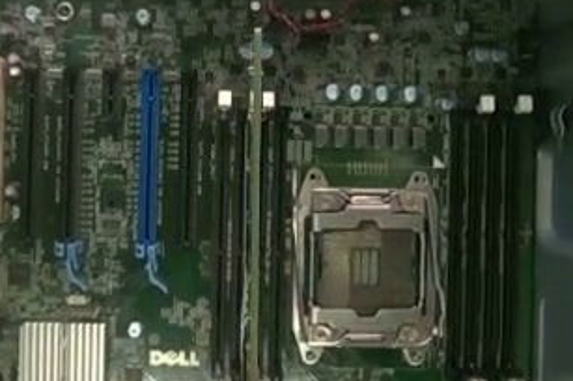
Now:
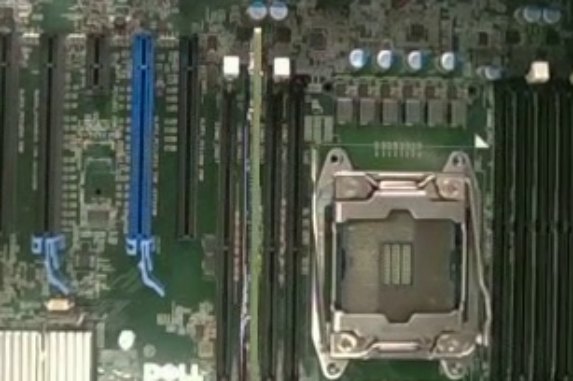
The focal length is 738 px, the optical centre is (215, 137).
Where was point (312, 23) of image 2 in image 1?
[294, 60]
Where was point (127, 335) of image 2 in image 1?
[136, 326]
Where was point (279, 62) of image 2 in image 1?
[266, 95]
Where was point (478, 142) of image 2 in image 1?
[436, 163]
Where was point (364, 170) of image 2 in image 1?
[338, 187]
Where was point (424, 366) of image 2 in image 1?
[389, 354]
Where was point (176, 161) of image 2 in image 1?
[178, 178]
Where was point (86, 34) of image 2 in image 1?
[102, 70]
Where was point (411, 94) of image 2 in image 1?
[379, 121]
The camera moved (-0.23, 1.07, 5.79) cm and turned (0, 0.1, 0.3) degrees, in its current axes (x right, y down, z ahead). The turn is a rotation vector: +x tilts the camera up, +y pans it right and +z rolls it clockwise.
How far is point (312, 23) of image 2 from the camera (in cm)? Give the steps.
Same point in image 1: (294, 60)
Lens distortion: small
With the camera's turn undone = (294, 60) rotated by (0, -0.1, -0.3) degrees = (292, 60)
Disparity in y = 60 − 23 = 37 px
Pixels from centre = 60 − 137 = -77 px
Depth = (focal length × move down − pixels from centre × move ahead) / disparity = (738 × 1.07 − (-77) × 5.79) / 37 = (789.66 − (-445.83)) / 37 = 1235.49 / 37 = 33.4 cm
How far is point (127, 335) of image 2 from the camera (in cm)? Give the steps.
Same point in image 1: (136, 326)
Lens distortion: small
With the camera's turn undone = (136, 326) rotated by (0, -0.1, -0.3) degrees = (136, 326)
Disparity in x = 136 − 127 = 9 px, too small to triangulate
Depth ≈ 33.1 cm
